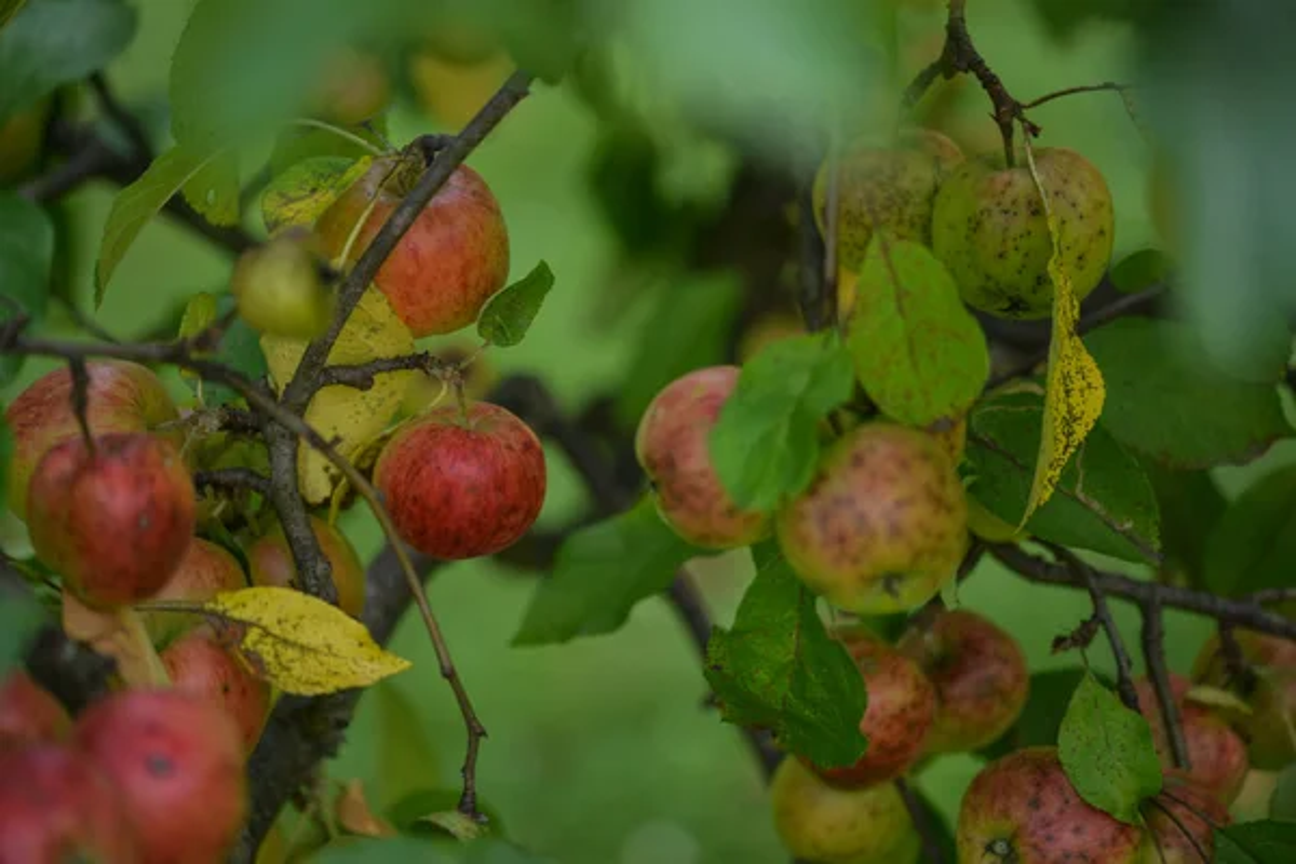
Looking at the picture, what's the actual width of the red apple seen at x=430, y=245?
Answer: 6.1 centimeters
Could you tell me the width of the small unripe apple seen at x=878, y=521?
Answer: 5.7 centimeters
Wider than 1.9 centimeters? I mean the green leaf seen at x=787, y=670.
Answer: yes
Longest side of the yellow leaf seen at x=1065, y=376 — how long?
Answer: 11.9 centimeters
